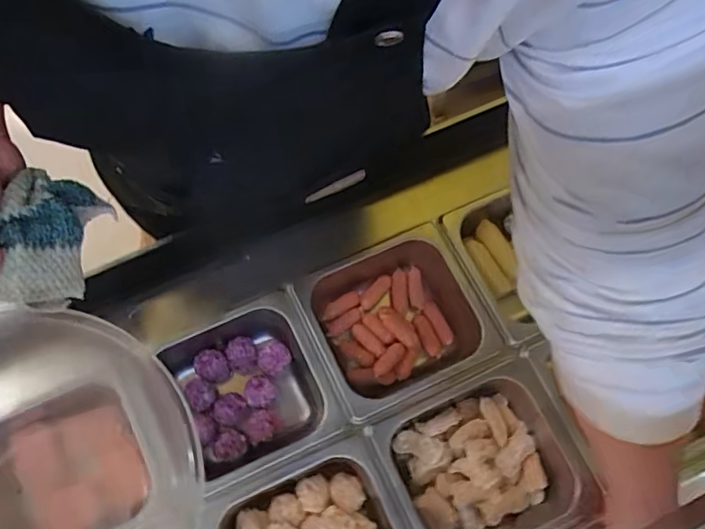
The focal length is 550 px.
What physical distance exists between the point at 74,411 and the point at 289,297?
25.3 centimetres

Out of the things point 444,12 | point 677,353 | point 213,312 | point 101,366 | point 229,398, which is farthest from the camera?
point 213,312

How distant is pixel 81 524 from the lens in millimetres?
491

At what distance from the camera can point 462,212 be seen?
59.5 cm

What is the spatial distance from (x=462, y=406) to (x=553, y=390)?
0.299ft

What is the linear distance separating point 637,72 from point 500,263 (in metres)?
0.397

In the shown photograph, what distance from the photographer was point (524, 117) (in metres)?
0.285

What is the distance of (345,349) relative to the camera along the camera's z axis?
1.971 feet

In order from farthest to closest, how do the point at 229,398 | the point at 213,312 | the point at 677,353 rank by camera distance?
the point at 213,312
the point at 229,398
the point at 677,353

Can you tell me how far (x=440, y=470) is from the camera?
1.808 feet

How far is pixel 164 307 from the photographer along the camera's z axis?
24.17 inches

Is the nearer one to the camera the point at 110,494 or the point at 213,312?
the point at 110,494

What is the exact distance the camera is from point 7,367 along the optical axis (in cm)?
47.5

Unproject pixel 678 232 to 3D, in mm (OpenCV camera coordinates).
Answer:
(155, -15, 275)

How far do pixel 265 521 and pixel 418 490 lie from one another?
0.510 feet

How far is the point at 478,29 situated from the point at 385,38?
41mm

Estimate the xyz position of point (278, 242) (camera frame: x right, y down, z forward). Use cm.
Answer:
(-9.0, -2.5, 65.7)

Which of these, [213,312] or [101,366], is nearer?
[101,366]

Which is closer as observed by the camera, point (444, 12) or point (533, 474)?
point (444, 12)

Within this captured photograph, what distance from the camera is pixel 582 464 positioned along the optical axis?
53.3cm

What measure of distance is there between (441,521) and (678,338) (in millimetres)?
324

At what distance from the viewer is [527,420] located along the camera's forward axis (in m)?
0.564

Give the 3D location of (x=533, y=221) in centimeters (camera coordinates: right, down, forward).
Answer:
(10.1, -2.3, 31.7)
